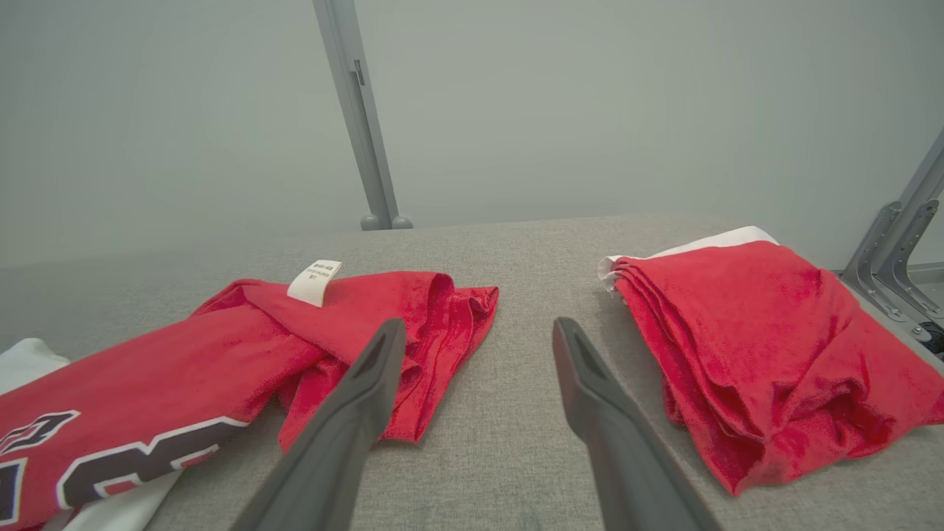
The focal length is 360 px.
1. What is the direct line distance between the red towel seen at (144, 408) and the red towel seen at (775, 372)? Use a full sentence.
The distance from the red towel seen at (144, 408) to the red towel seen at (775, 372) is 30.4 cm.
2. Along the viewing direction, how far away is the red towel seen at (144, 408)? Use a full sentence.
The depth at the red towel seen at (144, 408) is 16.9 cm.
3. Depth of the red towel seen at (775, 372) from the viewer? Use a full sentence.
From the lens, the red towel seen at (775, 372) is about 17.2 cm away.
